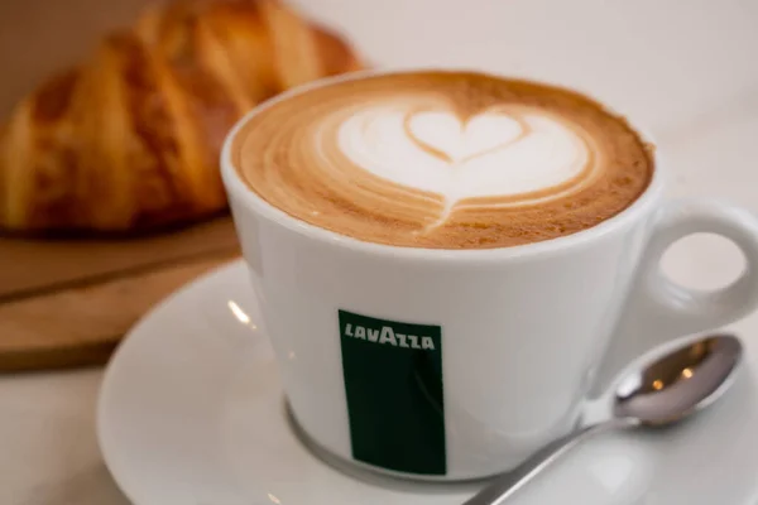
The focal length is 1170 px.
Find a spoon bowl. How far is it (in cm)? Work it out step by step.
Location: (679, 381)
Opposite edges: (613, 415), (742, 349)
Size in the image = √((742 − 613)² + (415 − 349)²) = 145 px
Real size ≈ 2.9 cm
Distance = focal length × real size ÷ size in the image = 1170 × 2.9 ÷ 145 = 23.4 cm
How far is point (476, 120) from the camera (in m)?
0.235
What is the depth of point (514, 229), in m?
0.196
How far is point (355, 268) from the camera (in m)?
0.194
